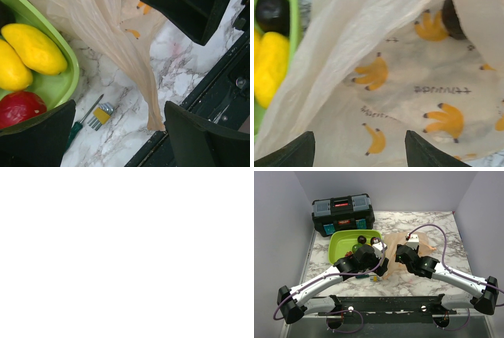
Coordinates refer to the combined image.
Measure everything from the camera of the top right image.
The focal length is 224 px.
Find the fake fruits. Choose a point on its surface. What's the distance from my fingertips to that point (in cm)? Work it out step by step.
Where the fingertips would meet: at (359, 137), depth ≈ 14.9 cm
Fake fruits: at (270, 67), depth ≈ 31.0 cm
Forward = object depth - fingertip depth = 31.0 - 14.9 = 16.1 cm
Right of the fingertips ≈ -13.1 cm
Down from the fingertips ≈ -7.7 cm
Distance = √(forward² + right² + down²) = √(16.1² + (-13.1)² + (-7.7)²) = 22.1 cm
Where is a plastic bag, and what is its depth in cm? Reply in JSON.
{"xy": [413, 101], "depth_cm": 34.0}
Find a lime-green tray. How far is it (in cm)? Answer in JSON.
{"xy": [292, 4], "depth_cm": 29.8}
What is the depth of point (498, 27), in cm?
21.4
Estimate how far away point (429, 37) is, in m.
0.353
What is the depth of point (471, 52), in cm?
34.2
